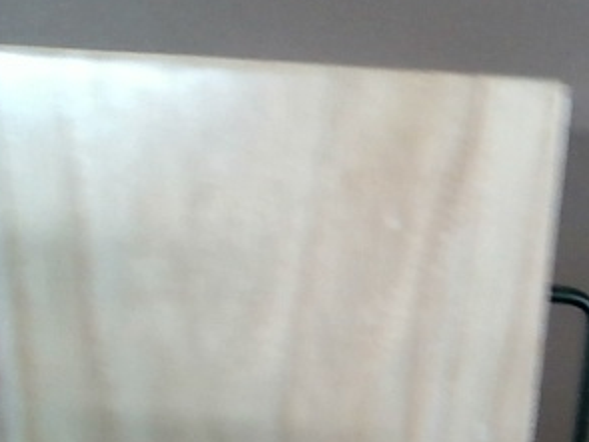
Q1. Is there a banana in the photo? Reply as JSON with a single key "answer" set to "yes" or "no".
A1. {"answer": "no"}

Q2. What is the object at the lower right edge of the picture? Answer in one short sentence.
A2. It is a thin, bent black bar that looks like a handle.

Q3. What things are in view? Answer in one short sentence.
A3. A pale wood-grain panel, a bent black bar and a plain greyish-brown background are in view.

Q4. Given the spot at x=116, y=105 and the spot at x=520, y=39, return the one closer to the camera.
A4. The spot at x=116, y=105 is in front.

